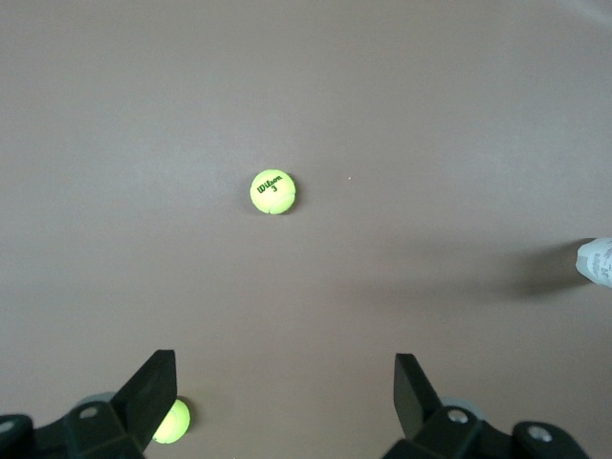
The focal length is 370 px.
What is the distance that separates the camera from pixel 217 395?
64.2 centimetres

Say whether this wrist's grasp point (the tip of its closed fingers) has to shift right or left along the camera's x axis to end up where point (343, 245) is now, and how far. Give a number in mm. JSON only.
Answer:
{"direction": "right", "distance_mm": 67}

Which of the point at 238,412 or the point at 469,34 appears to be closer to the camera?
the point at 469,34

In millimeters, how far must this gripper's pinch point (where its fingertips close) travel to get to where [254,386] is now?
522

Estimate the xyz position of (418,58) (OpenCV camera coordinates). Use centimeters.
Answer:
(17.2, -27.5, 57.9)

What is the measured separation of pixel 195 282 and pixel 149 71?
353mm

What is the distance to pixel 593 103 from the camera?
0.577 metres

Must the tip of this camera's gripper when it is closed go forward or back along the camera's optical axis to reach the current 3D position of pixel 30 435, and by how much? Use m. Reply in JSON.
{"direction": "back", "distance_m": 0.061}

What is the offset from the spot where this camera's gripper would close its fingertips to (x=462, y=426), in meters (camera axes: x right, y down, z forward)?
(0.053, -0.008, -0.061)

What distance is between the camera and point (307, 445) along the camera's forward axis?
644 mm

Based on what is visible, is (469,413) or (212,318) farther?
(212,318)

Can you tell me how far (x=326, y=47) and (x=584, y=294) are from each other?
581mm

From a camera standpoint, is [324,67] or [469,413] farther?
[324,67]

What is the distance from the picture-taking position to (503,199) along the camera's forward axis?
595 millimetres

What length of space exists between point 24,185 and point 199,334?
1.269 ft

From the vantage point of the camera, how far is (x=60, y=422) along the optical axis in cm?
11.1

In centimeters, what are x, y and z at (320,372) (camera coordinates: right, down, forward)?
(2.0, 23.7, 63.1)

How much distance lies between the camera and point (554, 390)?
62.0 cm

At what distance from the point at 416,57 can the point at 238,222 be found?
0.386 metres

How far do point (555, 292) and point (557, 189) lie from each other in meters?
0.168

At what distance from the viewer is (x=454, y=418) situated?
105 mm

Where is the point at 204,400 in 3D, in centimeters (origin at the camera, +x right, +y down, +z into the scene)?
(-18.3, 29.1, 64.3)

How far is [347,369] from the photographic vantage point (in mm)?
629

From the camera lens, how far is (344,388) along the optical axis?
0.632 m

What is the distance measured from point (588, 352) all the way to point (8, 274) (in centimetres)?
99.4
